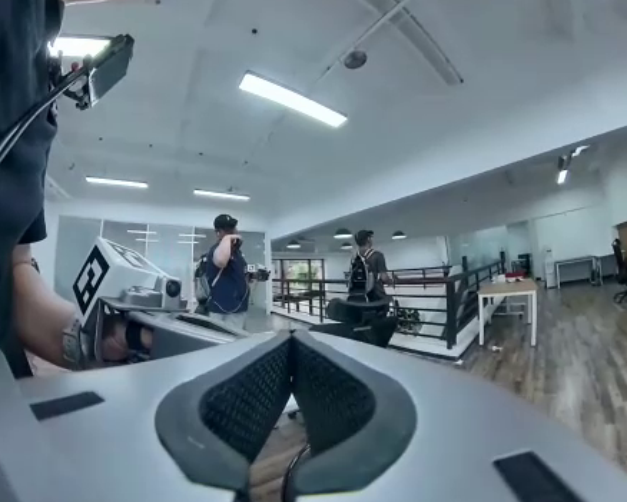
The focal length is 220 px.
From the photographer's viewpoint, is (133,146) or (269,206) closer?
(133,146)

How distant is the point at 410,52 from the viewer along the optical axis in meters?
1.79

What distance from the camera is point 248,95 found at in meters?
2.51

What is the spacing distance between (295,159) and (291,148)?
48.2 centimetres

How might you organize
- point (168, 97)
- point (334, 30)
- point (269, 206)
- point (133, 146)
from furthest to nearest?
point (269, 206), point (133, 146), point (168, 97), point (334, 30)

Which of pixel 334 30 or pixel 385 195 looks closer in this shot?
pixel 334 30

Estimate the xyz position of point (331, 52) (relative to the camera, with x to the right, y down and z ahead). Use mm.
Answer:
(264, -2290, 1908)

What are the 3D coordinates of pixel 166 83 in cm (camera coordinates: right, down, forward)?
(-194.0, -221.3, 198.2)

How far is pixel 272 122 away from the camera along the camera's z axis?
3189 mm

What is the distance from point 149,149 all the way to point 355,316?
15.815ft

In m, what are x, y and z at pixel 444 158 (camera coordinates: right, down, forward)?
(1.706, -1.144, 2.420)

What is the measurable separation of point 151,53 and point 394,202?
150.60 inches

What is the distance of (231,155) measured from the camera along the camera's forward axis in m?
4.08

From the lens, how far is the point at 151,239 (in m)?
4.18

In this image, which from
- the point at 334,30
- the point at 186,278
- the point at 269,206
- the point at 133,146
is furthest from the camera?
the point at 269,206

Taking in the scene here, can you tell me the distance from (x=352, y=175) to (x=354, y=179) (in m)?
0.10

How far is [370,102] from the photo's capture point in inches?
107.07

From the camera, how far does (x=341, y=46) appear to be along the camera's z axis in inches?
72.01

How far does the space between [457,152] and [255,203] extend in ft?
16.19

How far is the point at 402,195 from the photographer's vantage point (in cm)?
294.2

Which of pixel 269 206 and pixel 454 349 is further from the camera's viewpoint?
pixel 269 206

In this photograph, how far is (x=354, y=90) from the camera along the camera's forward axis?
2497mm

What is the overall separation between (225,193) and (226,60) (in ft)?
8.91
